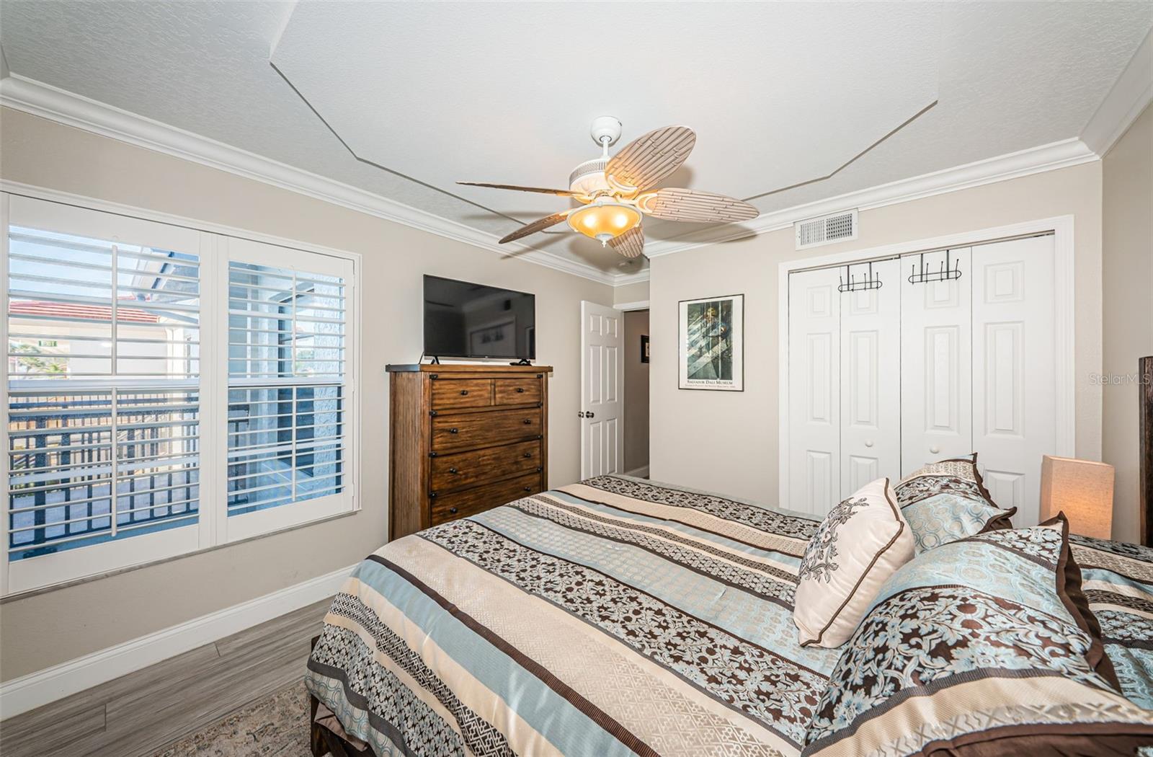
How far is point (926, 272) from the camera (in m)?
2.736
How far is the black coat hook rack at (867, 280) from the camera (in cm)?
300.7
